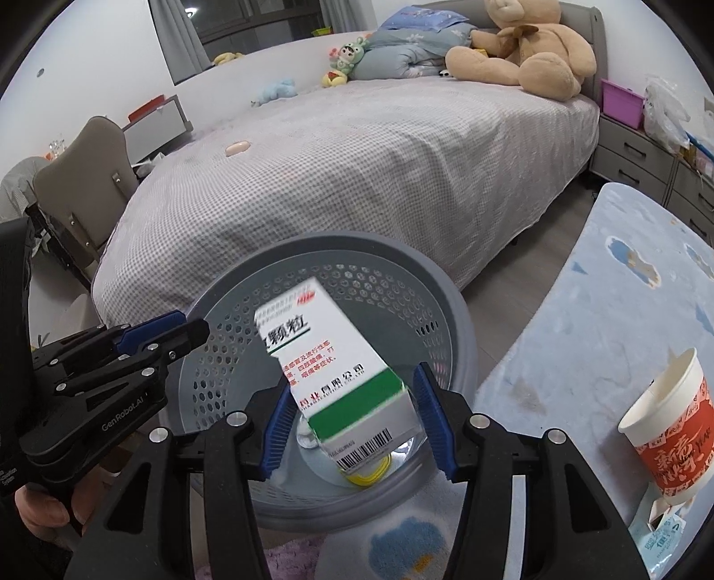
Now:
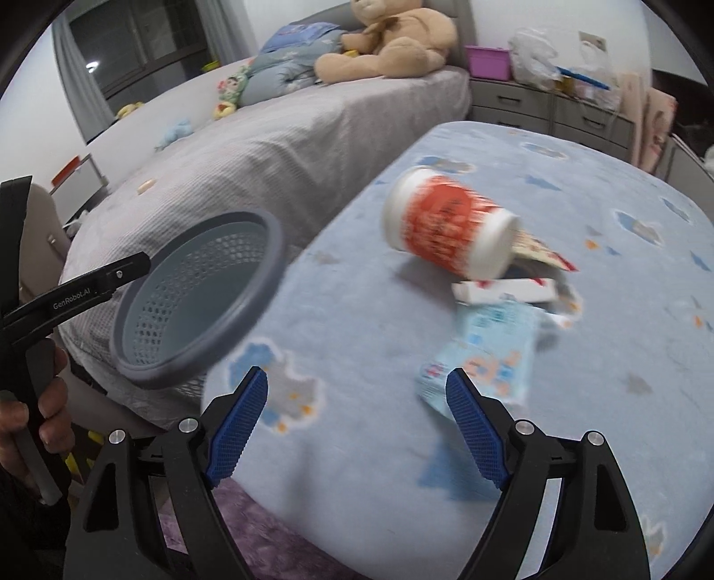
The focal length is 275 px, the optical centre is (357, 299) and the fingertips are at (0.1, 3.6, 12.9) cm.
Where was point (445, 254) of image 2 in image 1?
[667, 479]
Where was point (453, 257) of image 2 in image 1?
[671, 486]
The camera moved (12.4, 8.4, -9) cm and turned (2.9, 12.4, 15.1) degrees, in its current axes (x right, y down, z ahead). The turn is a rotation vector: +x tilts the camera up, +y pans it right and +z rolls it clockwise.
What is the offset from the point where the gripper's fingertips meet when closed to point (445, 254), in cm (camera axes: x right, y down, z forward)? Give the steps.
Match in image 1: (667, 479)
Lens distortion: too large to triangulate
Depth by eye ≈ 16.7 cm
Right of the camera ≈ 5.6 cm
Down from the camera ≈ -2.9 cm
Offset = (right, down, depth) - fingertips = (5.6, -2.9, 16.7) - (0.1, 3.6, 12.9) = (5.5, -6.5, 3.8) cm
Between the fingers? no
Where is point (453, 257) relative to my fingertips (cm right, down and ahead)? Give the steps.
Match in image 1: (671, 486)
Lens distortion: too large to triangulate
Depth by eye ≈ 16.4 cm
Right of the camera ≈ 6.0 cm
Down from the camera ≈ -2.6 cm
Offset = (right, down, depth) - fingertips = (6.0, -2.6, 16.4) - (0.1, 3.6, 12.9) = (5.9, -6.2, 3.5) cm
Between the fingers? no
